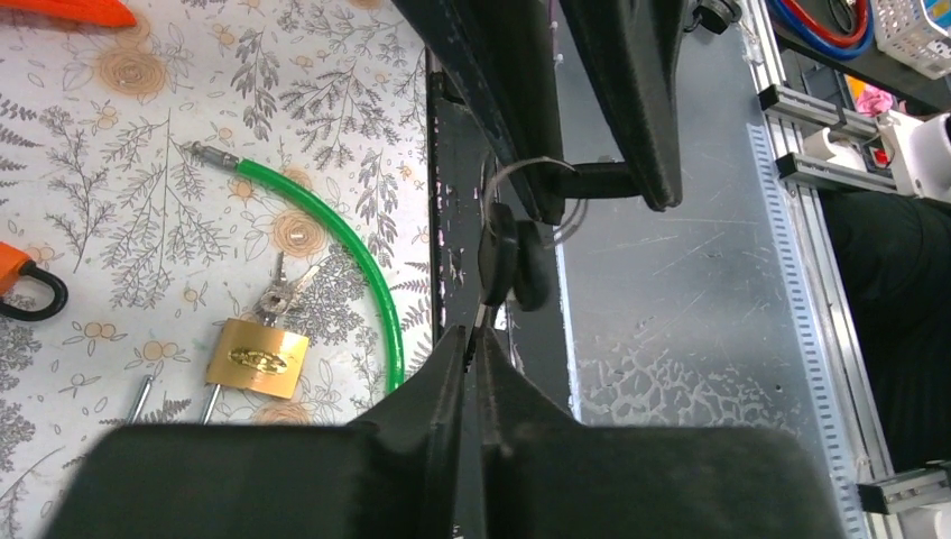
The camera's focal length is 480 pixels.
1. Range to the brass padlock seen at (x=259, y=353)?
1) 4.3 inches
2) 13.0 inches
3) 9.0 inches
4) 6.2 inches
2
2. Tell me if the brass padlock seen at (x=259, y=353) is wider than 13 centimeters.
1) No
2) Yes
1
